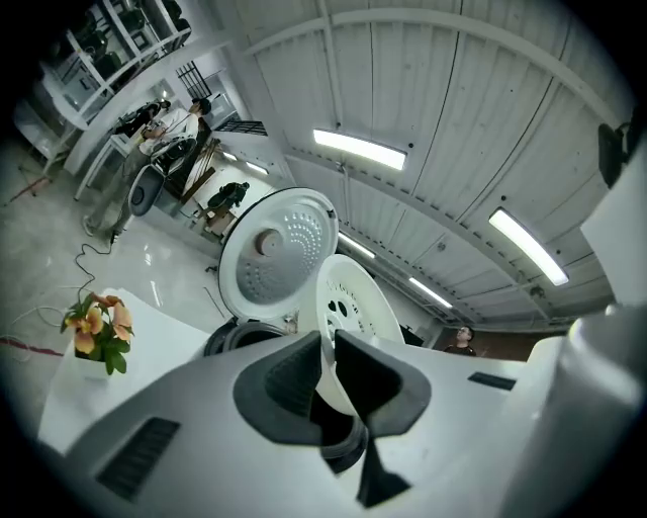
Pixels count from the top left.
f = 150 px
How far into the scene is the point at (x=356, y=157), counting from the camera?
About 201.8 centimetres.
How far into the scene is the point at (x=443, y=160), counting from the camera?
About 123.5 centimetres.
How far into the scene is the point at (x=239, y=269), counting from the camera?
About 19.5 centimetres.
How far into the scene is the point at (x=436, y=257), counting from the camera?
About 260.6 centimetres.
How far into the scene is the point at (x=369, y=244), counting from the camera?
About 386.3 centimetres.
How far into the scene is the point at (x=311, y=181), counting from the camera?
About 337.1 centimetres.
